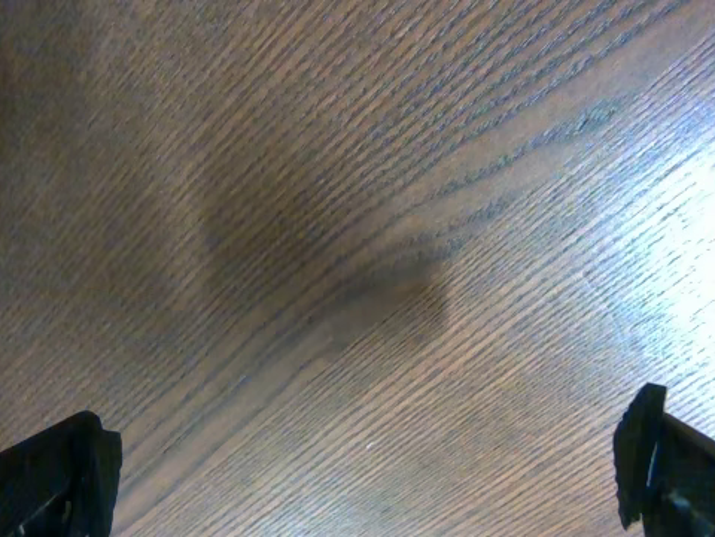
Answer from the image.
1. how far apart point (441, 322) and point (618, 242)
Use inches. Return JSON.
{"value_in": 2.1}
2. please estimate depth for point (410, 33)
Use inches. Return JSON.
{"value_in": 4.9}
3. From this vantage point, how far off is point (133, 199) (inches)? Return JSON.
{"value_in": 5.5}
4. How far does point (601, 443) lie from the point of view of this shot (inches)? Return JSON.
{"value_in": 6.0}
5. 10 in: is point (595, 422) farther than that from the camera? Return JSON.
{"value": false}
6. How far is point (618, 242) from me, looking through this camera (inches)? Return JSON.
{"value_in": 5.3}
